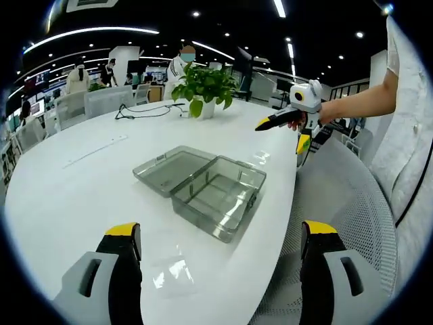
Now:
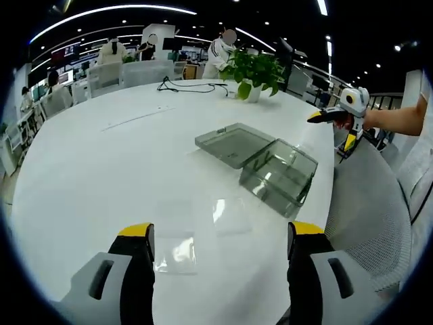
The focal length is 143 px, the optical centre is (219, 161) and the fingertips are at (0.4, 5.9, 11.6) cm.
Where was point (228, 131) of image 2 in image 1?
[169, 156]
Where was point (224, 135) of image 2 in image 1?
[165, 161]
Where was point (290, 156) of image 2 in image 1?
[235, 172]
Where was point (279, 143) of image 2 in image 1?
[220, 160]
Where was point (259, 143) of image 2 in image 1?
[199, 164]
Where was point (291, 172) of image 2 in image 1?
[237, 189]
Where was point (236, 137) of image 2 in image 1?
[178, 161]
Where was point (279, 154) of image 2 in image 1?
[223, 172]
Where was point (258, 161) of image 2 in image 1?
[192, 186]
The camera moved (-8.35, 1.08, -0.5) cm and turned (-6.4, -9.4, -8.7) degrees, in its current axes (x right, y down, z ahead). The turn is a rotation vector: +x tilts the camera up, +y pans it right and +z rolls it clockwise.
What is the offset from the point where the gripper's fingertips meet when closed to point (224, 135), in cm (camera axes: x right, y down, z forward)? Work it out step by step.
Same point in image 1: (165, 161)
Lens distortion: too large to triangulate
Depth by eye ≈ 32.9 cm
Right of the camera ≈ 1.3 cm
Down from the camera ≈ -6.2 cm
From the fingertips = (right, down, depth) - fingertips = (1.3, -6.2, 32.9) - (0.4, 5.9, 11.6) = (0.9, -12.1, 21.3) cm
Between the fingers? no
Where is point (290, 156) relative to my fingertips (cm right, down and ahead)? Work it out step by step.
Same point in image 1: (235, 172)
Lens distortion: too large to triangulate
Depth by eye ≈ 30.9 cm
Right of the camera ≈ 16.9 cm
Down from the camera ≈ -1.2 cm
From the fingertips = (right, down, depth) - fingertips = (16.9, -1.2, 30.9) - (0.4, 5.9, 11.6) = (16.5, -7.1, 19.3) cm
Between the fingers? no
